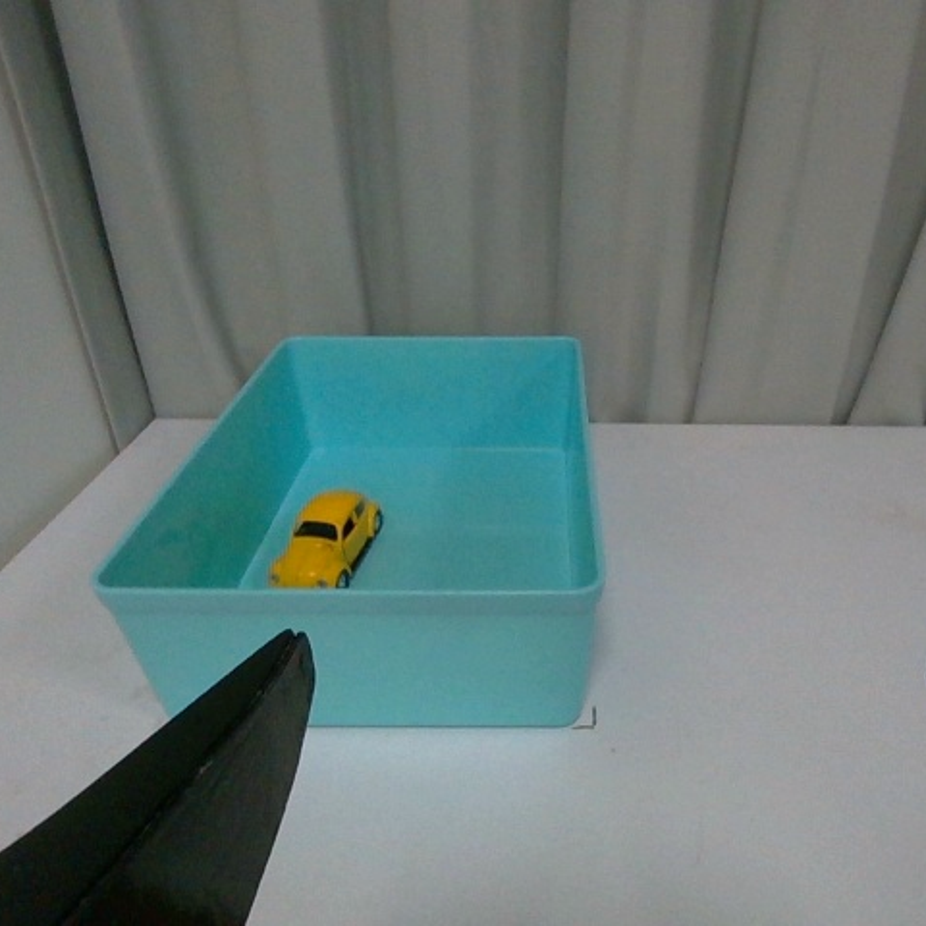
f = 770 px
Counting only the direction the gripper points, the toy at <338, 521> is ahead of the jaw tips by 0.331 m.
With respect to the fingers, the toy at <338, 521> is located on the left.
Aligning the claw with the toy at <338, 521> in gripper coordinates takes 0.137 m to the left and 0.201 m down.
